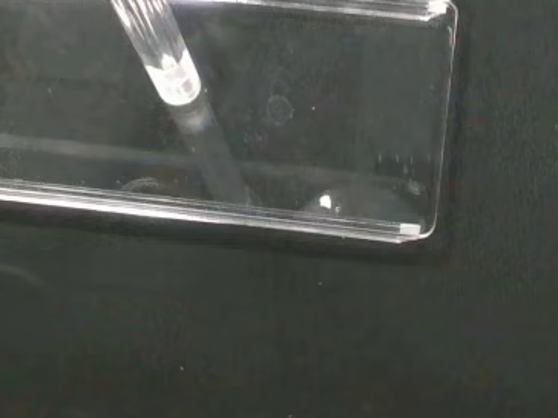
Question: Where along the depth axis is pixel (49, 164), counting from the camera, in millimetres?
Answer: It's roughly 347 mm from the lens.

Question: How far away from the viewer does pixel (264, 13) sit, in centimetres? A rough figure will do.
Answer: About 36 cm.

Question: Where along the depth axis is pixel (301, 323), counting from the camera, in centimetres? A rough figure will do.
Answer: Around 32 cm.

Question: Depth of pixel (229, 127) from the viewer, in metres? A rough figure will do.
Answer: Pixel (229, 127) sits about 0.34 m away.

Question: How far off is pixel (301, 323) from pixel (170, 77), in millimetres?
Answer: Approximately 96 mm.

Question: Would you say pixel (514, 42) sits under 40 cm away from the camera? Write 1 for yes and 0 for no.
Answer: 1

